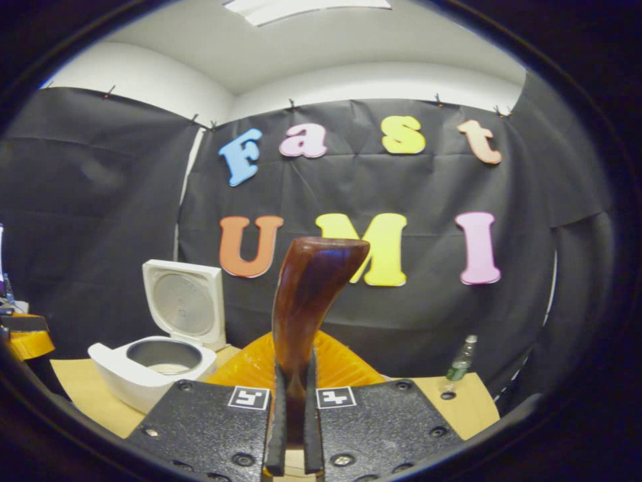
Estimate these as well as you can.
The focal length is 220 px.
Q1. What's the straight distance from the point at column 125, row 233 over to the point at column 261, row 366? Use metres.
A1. approximately 1.046 metres

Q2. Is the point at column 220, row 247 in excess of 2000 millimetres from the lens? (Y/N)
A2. N

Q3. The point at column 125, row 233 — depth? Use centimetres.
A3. approximately 67.1 centimetres

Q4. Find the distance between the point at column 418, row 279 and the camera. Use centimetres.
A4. approximately 69.8 centimetres

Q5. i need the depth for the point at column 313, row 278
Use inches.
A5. approximately 2.8 inches

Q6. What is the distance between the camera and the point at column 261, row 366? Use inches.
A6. approximately 3.1 inches

